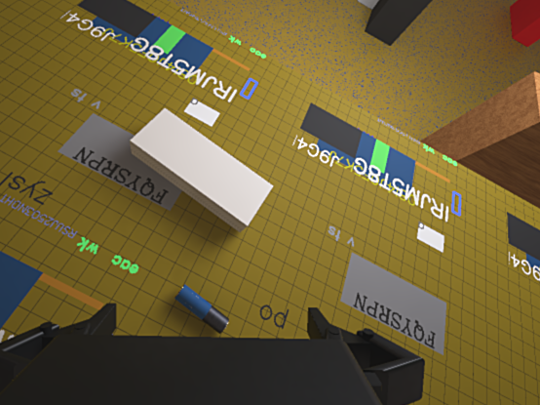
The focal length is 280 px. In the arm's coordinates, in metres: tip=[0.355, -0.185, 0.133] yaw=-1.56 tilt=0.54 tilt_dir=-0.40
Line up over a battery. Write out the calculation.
Battery: at (202, 308)
Spot straight below the gripper: (189, 310)
Error right in the image ~ 0.010 m
Error up in the image ~ 0.003 m
Image right, in the arm's axes = (cos(yaw), sin(yaw)) = (cos(-1.56), sin(-1.56)) = (0.011, -1.000)
Image up, in the arm's axes = (-sin(yaw), cos(yaw)) = (1.000, 0.011)
Move = error right * image right + error up * image up = 0.010 * (0.011, -1.000) + 0.003 * (1.000, 0.011) = (0.003, -0.010) m
New position = tip + move = (0.355, -0.185) + (0.003, -0.010) = (0.358, -0.195) m
Distance to move = sqrt(0.003**2 + (-0.010)**2) = 0.010 m
Already lined up (within 0.02 m)? 0.010 < 0.02, so yes
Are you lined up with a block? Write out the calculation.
Block: at (201, 169)
Spot straight below the gripper: (189, 310)
Error right in the image ~ -0.003 m
Error up in the image ~ 0.127 m
Image right, in the arm's axes = (cos(yaw), sin(yaw)) = (cos(-1.56), sin(-1.56)) = (0.011, -1.000)
Image up, in the arm's axes = (-sin(yaw), cos(yaw)) = (1.000, 0.011)
Move = error right * image right + error up * image up = -0.003 * (0.011, -1.000) + 0.127 * (1.000, 0.011) = (0.127, 0.004) m
New position = tip + move = (0.355, -0.185) + (0.127, 0.004) = (0.482, -0.181) m
Distance to move = sqrt(0.127**2 + 0.004**2) = 0.127 m
Lined up (within 0.02 m)? 0.127 >= 0.02, so no
